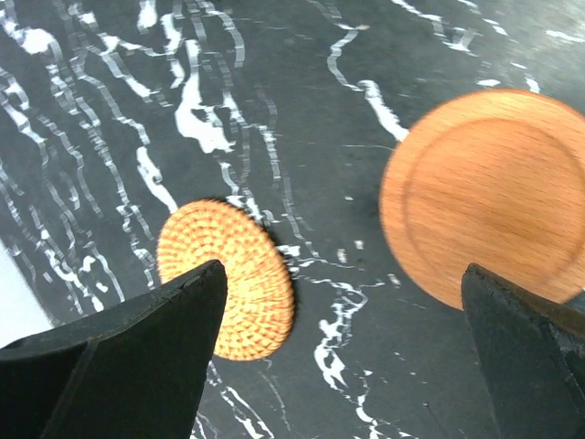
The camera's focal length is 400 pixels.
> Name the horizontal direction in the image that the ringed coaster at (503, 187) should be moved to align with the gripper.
left
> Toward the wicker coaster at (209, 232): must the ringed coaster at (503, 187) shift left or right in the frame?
left
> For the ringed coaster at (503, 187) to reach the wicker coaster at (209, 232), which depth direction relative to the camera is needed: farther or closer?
farther
